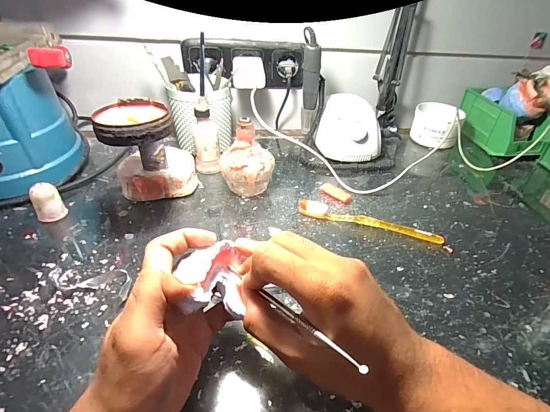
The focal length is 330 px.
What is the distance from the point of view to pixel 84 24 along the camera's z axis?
526mm

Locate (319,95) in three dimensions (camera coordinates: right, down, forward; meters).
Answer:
(0.078, -0.189, 0.553)

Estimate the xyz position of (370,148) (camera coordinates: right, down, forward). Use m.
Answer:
(0.163, -0.098, 0.539)

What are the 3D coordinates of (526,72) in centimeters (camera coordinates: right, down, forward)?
(52.4, -27.8, 63.1)

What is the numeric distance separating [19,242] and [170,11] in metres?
0.429

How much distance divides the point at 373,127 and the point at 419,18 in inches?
9.23

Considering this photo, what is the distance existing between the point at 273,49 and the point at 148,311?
518 millimetres

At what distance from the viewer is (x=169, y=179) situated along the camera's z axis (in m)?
0.452

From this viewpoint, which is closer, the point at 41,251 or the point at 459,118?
the point at 41,251

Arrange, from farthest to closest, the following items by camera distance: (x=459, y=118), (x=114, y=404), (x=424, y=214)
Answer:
(x=459, y=118) > (x=424, y=214) > (x=114, y=404)

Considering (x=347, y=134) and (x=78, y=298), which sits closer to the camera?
(x=78, y=298)

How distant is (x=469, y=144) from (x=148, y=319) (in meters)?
0.676

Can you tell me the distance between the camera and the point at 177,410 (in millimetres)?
232

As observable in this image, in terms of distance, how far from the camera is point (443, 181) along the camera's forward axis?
0.521m

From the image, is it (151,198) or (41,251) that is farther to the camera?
(151,198)

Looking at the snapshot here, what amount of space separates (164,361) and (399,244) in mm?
306

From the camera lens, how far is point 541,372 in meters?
0.272

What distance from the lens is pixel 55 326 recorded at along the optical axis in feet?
1.027

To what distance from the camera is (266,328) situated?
207 mm

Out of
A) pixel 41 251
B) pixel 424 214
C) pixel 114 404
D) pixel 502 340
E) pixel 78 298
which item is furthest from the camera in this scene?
pixel 424 214

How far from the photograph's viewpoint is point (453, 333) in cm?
30.3

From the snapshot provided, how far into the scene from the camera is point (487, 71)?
0.677m

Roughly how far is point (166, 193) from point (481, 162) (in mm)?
567
